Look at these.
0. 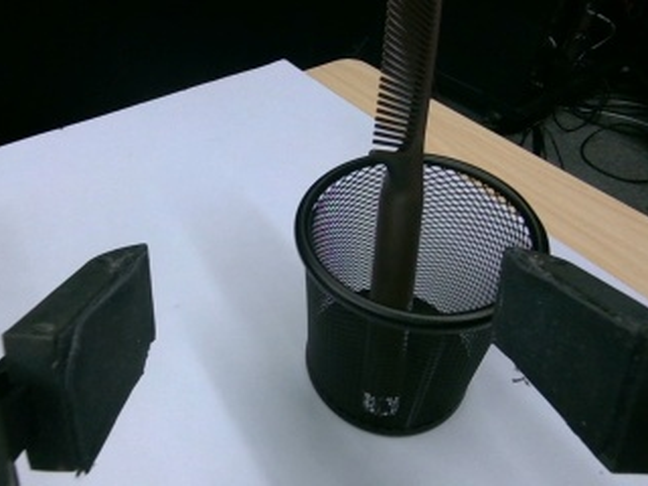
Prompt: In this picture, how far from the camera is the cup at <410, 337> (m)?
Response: 0.148 m.

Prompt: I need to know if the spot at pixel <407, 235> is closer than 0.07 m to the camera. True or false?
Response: False.

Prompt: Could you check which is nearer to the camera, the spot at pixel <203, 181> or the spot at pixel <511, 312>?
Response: The spot at pixel <511, 312>.

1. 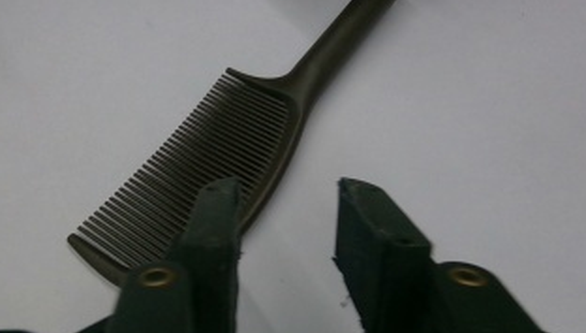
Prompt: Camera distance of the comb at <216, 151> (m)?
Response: 0.169 m.

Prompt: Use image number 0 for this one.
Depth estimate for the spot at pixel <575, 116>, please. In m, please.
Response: 1.648 m.

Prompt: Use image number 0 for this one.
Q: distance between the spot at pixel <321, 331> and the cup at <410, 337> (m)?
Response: 0.043 m.

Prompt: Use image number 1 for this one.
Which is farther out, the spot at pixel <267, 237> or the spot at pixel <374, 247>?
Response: The spot at pixel <267, 237>.

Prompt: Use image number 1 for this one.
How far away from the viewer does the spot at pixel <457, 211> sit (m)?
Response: 0.174 m.

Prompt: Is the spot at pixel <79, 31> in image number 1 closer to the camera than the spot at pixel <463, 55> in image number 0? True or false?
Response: True.

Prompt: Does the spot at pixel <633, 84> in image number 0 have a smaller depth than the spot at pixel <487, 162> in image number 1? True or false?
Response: False.

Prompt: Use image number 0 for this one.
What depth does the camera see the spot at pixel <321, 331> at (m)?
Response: 0.179 m.

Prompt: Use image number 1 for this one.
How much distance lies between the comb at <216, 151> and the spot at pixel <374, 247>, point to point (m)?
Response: 0.103 m.

